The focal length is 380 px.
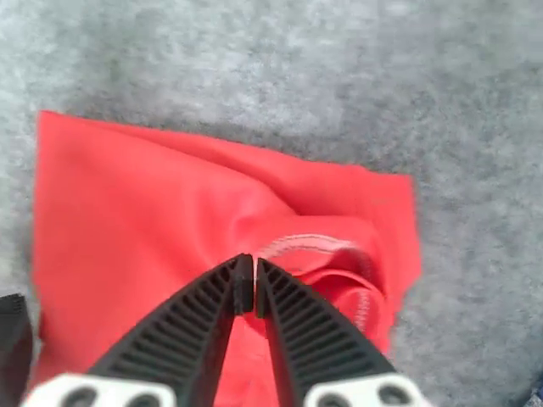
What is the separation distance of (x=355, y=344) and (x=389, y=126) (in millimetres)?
117

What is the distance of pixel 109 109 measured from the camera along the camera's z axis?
178 millimetres

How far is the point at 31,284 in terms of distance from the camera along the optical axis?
19.9 cm

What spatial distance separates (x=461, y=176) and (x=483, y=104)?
1.33 inches

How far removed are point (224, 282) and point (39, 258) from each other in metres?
0.105

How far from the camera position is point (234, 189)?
16.2 centimetres

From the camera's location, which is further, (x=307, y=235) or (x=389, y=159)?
(x=389, y=159)

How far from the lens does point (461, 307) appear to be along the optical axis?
199 millimetres

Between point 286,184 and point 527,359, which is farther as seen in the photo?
point 527,359

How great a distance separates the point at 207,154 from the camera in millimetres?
165

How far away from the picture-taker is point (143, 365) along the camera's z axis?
0.269 feet

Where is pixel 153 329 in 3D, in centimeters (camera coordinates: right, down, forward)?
(-3.1, 3.0, 9.3)

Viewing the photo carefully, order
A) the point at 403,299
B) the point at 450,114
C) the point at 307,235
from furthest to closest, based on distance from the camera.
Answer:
1. the point at 403,299
2. the point at 450,114
3. the point at 307,235

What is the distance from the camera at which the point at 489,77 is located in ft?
0.564

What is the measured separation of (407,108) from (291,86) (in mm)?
54

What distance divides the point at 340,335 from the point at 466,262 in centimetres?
12.7

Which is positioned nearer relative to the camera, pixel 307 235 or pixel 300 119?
pixel 307 235

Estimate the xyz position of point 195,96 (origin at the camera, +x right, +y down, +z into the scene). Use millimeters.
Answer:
(-39, -50, 176)

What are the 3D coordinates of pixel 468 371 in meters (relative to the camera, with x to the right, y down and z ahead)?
(0.103, 0.091, 0.209)

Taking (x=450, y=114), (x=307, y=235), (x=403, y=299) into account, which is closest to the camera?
(x=307, y=235)

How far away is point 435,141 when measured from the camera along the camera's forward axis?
0.588 ft

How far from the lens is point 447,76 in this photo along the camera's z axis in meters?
0.172

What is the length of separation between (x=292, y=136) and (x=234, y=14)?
0.190 feet
